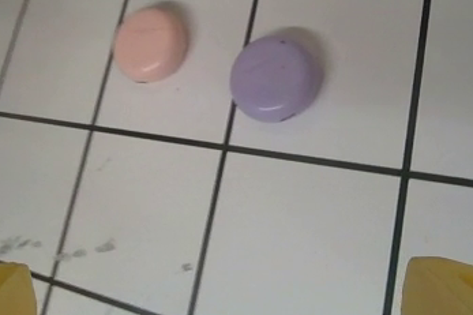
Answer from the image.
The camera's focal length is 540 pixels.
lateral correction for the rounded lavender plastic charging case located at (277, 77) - Right
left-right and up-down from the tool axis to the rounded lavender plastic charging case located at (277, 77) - Right: 36 mm, down: 51 mm
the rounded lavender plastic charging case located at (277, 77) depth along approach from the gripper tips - 195 mm
